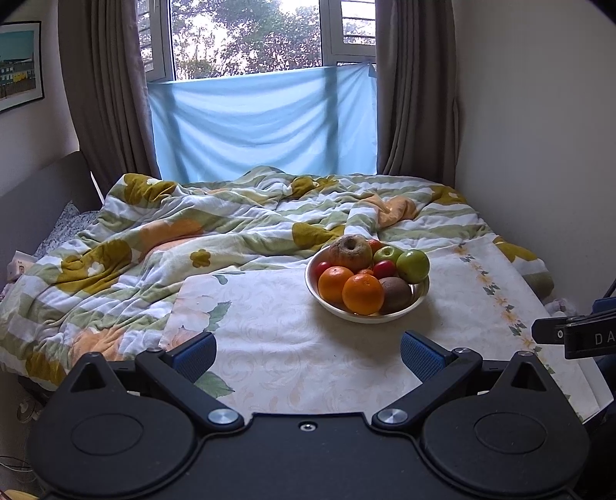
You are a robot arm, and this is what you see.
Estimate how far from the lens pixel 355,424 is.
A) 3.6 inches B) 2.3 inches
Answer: B
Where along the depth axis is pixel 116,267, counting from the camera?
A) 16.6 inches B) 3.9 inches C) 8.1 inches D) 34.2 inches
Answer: D
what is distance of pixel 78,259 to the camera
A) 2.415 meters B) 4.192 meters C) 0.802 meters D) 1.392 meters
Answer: C
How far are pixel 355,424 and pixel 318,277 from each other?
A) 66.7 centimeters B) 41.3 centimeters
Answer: B
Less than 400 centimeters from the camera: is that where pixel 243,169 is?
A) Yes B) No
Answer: A
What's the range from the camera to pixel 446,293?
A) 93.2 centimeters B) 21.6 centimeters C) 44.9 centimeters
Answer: C
